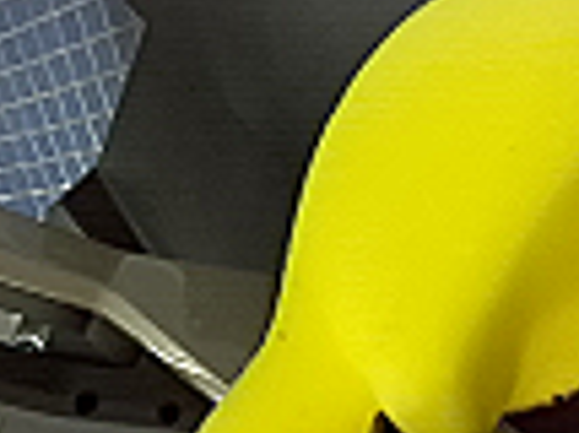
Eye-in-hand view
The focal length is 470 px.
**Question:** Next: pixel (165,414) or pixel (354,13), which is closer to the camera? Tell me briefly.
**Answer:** Pixel (165,414), it seems.

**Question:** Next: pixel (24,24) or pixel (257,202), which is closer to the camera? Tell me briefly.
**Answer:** Pixel (257,202), it seems.

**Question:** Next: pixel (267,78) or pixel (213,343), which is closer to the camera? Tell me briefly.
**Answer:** Pixel (213,343), it seems.

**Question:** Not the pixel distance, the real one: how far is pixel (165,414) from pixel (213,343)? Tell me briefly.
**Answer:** Approximately 32 mm.

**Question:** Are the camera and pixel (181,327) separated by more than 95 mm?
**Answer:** yes

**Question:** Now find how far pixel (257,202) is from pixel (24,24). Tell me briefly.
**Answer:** roughly 699 mm

